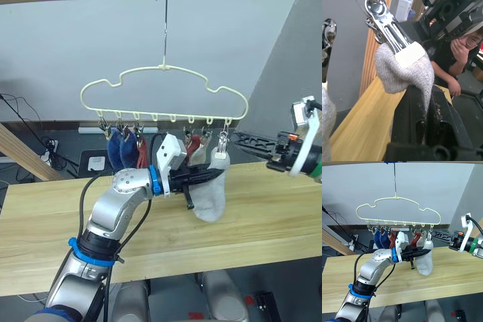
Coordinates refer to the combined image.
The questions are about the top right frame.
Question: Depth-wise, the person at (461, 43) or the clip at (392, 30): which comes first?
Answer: the clip

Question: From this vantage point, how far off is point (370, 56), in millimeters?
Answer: 419 millimeters

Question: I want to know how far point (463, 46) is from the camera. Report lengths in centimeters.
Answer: 69.7 centimeters

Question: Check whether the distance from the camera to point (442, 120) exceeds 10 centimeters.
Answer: nope

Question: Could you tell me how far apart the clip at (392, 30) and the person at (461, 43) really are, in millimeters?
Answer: 705 millimeters

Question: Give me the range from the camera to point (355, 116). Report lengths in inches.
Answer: 13.8 inches

